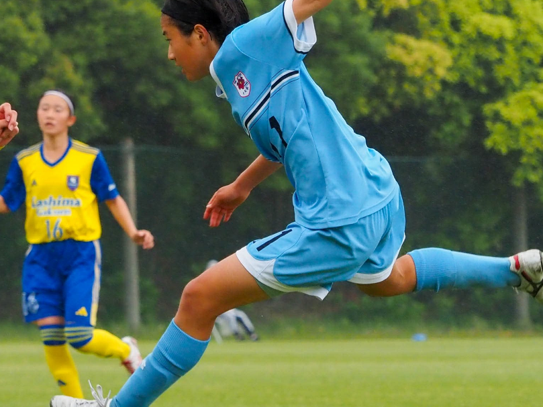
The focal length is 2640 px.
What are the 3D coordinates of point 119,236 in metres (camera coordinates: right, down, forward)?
(-2.35, 0.51, 40.94)

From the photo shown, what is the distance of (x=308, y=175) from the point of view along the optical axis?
9.16 m

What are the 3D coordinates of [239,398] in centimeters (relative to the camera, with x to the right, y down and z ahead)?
(-25, 151, 2046)

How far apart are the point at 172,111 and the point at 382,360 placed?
1604cm

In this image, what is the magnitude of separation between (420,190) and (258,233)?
292 cm

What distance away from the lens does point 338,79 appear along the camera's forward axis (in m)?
48.0

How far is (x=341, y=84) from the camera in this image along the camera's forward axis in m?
48.1

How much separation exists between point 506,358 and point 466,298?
41.3 feet

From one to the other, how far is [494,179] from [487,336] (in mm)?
4352

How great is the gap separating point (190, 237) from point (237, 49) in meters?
32.3

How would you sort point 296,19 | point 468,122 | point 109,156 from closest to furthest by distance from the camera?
point 296,19 < point 109,156 < point 468,122

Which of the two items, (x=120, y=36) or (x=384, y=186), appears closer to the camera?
(x=384, y=186)

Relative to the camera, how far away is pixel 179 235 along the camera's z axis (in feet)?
135

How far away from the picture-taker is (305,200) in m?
9.27

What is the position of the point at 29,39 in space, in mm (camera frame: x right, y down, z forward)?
(-3900, -2646, 42488)

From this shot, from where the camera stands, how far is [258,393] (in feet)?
69.8

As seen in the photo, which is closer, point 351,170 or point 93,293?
point 351,170

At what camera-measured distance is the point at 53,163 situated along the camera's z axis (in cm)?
1841

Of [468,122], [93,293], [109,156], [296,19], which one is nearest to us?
[296,19]

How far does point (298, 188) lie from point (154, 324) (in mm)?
31486

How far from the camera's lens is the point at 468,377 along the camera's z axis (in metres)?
25.0

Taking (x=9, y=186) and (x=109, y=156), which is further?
(x=109, y=156)

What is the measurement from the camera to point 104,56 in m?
45.2
